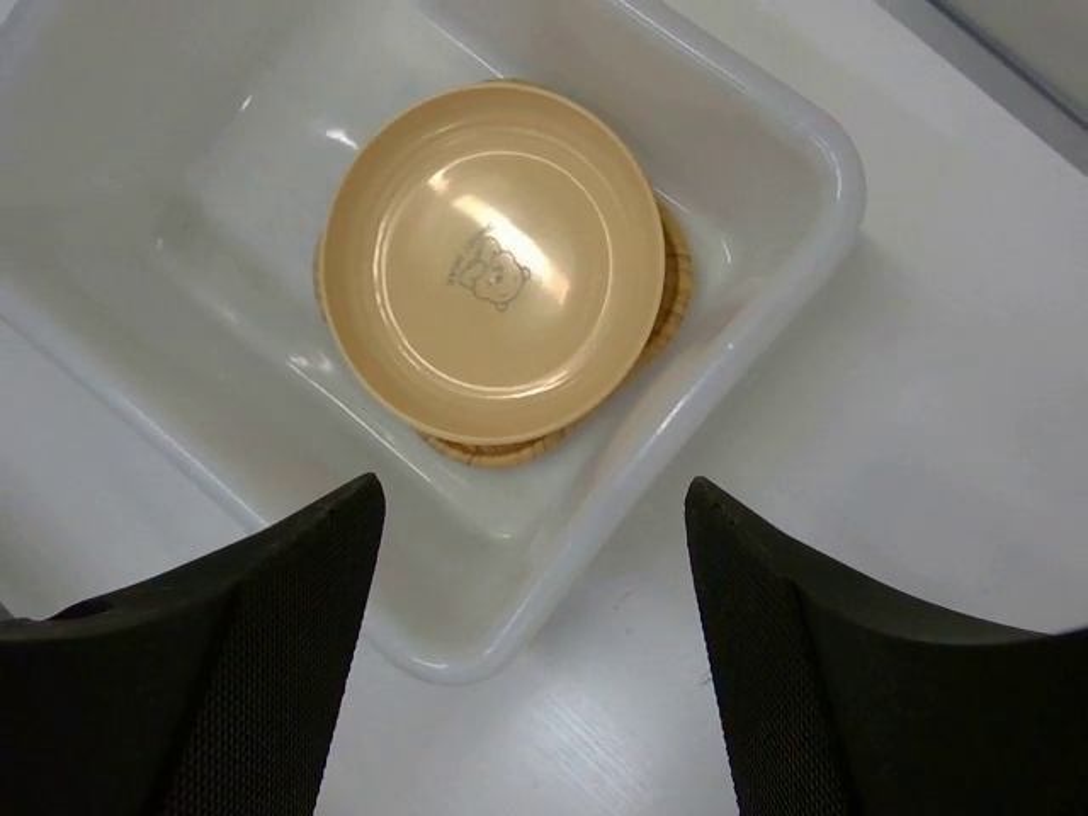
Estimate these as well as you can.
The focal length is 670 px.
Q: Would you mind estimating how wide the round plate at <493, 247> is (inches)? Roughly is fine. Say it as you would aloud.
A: Eight inches.
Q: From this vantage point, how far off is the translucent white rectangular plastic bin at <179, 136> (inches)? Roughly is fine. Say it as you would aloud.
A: Eighteen inches.
